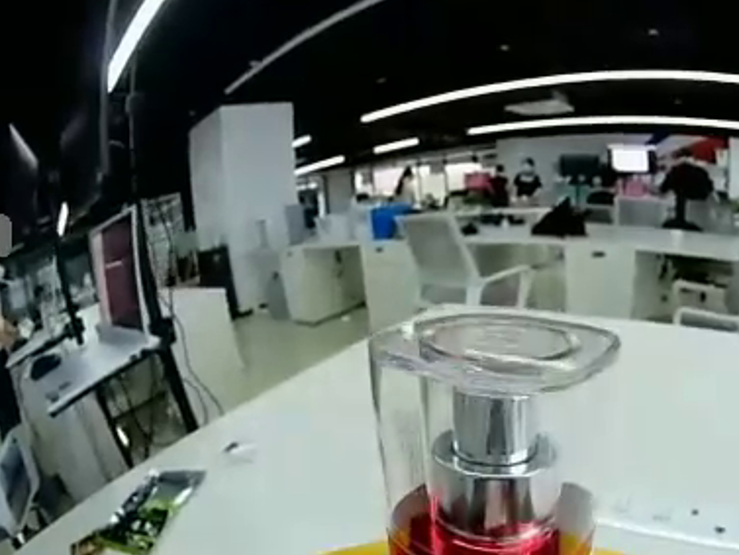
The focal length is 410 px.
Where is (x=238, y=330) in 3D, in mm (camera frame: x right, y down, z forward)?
(-1375, 479, 4135)

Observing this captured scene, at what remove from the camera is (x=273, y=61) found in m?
3.77

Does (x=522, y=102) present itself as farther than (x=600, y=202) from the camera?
Yes

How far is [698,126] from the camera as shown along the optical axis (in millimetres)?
3914

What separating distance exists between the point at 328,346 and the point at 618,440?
2826mm

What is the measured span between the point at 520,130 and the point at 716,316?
4803mm

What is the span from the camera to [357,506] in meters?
0.38

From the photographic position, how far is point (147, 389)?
2.40 m

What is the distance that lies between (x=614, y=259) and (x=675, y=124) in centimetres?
395.1

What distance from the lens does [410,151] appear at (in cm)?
580.8

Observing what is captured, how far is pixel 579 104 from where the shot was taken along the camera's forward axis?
481.5 centimetres

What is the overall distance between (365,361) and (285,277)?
10.943ft

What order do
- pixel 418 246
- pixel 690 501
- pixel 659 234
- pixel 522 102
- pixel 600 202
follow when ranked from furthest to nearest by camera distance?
pixel 522 102, pixel 600 202, pixel 659 234, pixel 418 246, pixel 690 501

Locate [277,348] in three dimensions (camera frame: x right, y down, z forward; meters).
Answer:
(-0.766, 0.538, 3.316)

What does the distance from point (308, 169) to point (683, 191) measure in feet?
15.14

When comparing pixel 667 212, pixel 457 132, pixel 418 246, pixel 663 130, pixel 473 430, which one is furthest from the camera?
pixel 457 132

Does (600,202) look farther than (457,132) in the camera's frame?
No

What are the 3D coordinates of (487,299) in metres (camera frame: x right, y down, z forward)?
(0.547, 0.098, 1.883)

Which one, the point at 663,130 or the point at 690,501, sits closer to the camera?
the point at 690,501

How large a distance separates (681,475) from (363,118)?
593.5 cm

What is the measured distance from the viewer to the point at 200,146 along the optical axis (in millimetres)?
4648

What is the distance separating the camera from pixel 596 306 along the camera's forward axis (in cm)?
194.6

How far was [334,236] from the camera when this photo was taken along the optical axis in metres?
3.54
